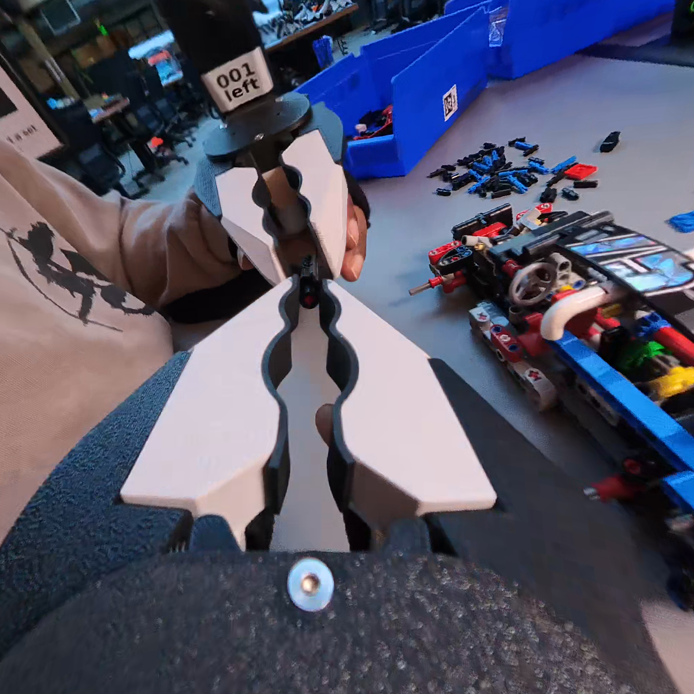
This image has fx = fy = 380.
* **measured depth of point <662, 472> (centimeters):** 14.6
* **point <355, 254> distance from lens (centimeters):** 22.7
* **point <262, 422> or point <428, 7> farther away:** point <428, 7>
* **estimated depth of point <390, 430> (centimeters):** 7.8
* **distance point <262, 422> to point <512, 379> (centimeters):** 17.4
